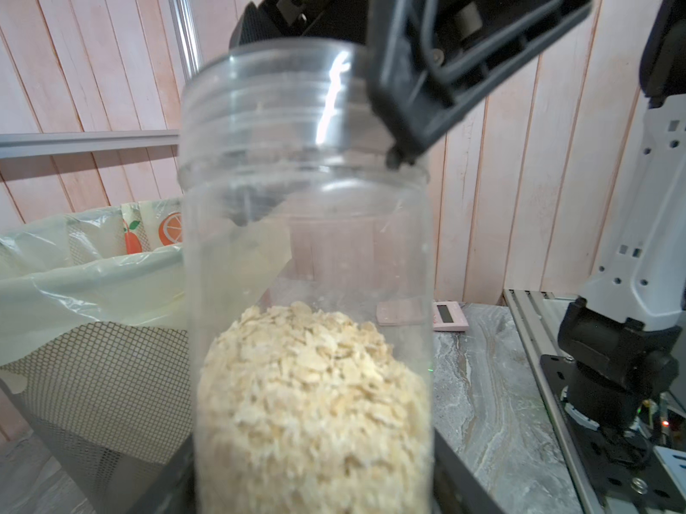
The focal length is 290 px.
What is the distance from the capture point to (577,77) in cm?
54.5

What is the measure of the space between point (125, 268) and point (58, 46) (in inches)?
22.25

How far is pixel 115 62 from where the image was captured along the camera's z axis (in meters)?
0.536

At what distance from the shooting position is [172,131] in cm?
64.0

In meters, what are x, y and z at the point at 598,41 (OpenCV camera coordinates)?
(0.416, -0.332, 0.524)

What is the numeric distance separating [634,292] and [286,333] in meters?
0.386

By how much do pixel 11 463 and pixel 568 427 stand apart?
0.728 meters

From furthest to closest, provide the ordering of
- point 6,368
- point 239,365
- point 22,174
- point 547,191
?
point 547,191
point 22,174
point 6,368
point 239,365

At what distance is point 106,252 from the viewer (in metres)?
0.332

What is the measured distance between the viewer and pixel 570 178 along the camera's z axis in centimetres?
59.6

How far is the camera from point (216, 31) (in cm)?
65.9

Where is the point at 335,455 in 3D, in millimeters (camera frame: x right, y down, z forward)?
(-2, 35, 54)

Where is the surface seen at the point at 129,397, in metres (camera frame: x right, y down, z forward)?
(-0.161, 0.099, 0.200)

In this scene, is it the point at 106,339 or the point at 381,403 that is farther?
the point at 106,339

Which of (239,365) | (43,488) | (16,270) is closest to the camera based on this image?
(239,365)

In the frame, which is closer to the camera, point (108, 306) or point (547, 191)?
point (108, 306)

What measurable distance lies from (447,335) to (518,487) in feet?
0.816

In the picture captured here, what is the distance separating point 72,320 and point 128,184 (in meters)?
0.543

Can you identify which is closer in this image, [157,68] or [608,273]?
[608,273]

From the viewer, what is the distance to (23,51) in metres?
0.409

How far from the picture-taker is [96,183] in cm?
51.1

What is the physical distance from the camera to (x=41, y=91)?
429mm

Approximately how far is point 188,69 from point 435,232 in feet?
2.277
